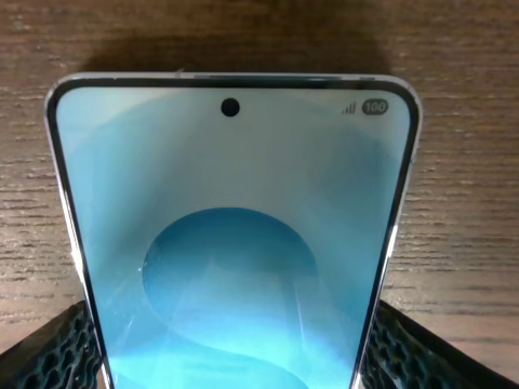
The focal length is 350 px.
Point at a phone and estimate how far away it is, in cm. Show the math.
Location: (231, 172)
Edge pixels: (68, 230), (396, 230)
Size in pixels = 396 - 68 = 328 px
Actual size ≈ 6.4 cm
Depth = focal length * actual size / size in pixels = 350 * 6.4 / 328 = 6.8 cm
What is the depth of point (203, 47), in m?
0.066
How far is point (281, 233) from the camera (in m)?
0.068
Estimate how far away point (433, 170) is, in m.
0.076
